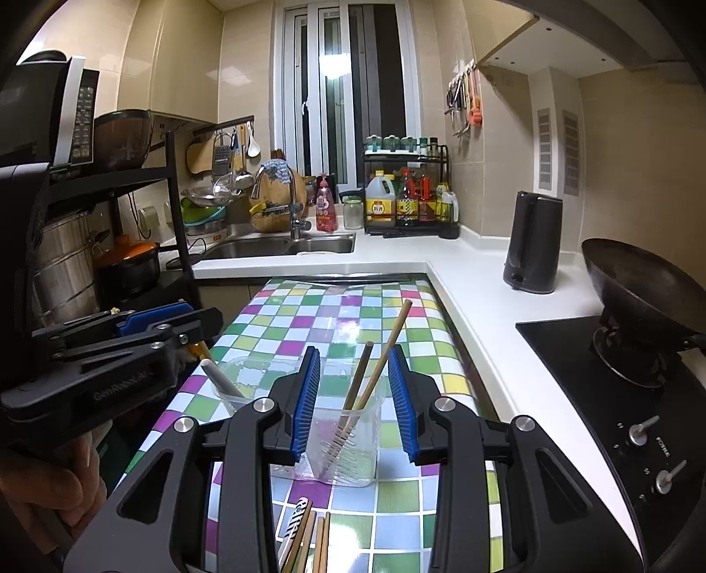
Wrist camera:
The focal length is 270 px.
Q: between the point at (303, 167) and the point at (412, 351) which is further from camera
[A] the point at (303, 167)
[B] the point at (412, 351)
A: [A]
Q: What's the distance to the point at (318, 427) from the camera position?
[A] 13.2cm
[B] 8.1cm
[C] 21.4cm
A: [C]
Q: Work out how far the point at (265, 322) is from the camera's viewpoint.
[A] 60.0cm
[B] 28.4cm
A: [A]
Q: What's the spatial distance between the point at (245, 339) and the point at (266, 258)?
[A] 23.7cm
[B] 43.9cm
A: [B]
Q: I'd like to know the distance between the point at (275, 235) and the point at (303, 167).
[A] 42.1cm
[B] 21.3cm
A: [A]
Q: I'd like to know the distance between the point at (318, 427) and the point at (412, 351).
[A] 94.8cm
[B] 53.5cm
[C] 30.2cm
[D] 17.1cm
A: [C]
